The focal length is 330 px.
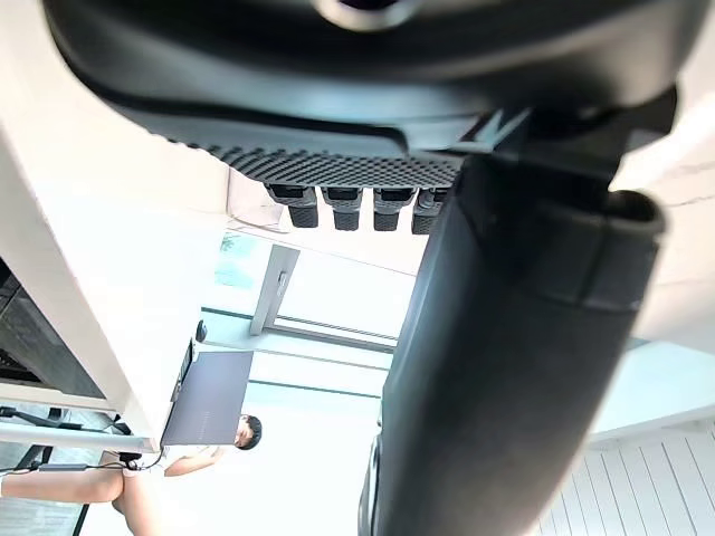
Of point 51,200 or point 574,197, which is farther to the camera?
point 51,200

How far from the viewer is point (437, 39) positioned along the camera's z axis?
3.9 cm

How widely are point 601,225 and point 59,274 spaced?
0.309 metres

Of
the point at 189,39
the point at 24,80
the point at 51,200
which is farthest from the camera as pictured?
the point at 51,200

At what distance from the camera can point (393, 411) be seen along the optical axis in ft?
0.208

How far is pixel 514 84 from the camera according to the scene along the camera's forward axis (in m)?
0.044

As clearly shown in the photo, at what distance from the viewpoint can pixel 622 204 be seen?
0.046m

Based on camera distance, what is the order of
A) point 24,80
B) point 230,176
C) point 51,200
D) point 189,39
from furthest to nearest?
point 230,176
point 51,200
point 24,80
point 189,39

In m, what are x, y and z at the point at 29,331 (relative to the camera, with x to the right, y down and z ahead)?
(-0.396, 0.052, 0.376)

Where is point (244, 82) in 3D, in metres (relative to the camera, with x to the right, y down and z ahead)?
(-0.018, -0.027, 0.045)

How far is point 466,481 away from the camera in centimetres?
5.5

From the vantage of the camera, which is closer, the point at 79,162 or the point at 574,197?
the point at 574,197

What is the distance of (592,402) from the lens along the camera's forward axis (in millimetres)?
49

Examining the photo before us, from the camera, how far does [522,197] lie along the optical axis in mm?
47

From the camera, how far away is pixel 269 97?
0.157 feet

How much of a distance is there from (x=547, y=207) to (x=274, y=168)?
0.065m

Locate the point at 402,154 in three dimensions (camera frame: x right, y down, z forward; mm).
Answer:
(5, -25, 65)

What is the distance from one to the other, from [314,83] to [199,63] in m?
0.015

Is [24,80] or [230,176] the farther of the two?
[230,176]

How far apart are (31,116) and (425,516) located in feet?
0.767

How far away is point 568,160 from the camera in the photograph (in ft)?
0.156

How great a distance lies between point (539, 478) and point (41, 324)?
0.499 meters

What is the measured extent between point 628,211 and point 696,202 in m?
1.229
